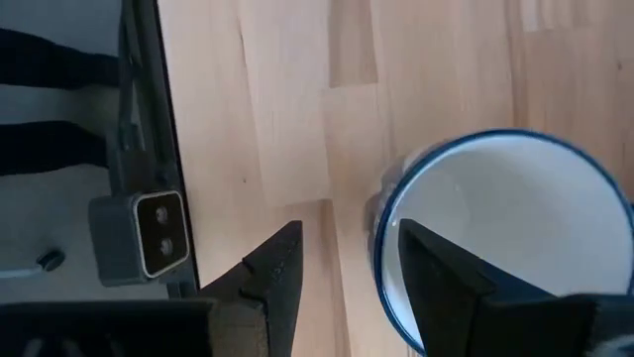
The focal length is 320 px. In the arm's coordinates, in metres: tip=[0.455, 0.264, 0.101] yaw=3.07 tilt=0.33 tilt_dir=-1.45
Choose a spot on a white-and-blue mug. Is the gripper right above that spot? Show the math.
White-and-blue mug: pixel (502, 188)
Going straight down, the gripper lands at: (349, 202)
Gap right in the image ≈ 0.068 m
Gap up in the image ≈ 0.013 m
Image right, in the arm's axes = (cos(yaw), sin(yaw)) = (cos(3.07), sin(3.07)) = (-0.997, 0.072)
Image up, in the arm's axes = (-sin(yaw), cos(yaw)) = (-0.072, -0.997)
Move = gap right × image right + gap up × image up = 0.068 × (-0.997, 0.072) + 0.013 × (-0.072, -0.997) = (-0.069, -0.008) m
New position = tip + move = (0.455, 0.264) + (-0.069, -0.008) = (0.386, 0.256) m
Distance to move = √((-0.069)² + (-0.008)²) = 0.069 m
Lined up (within 0.02 m)? 0.069 ≥ 0.02, so no
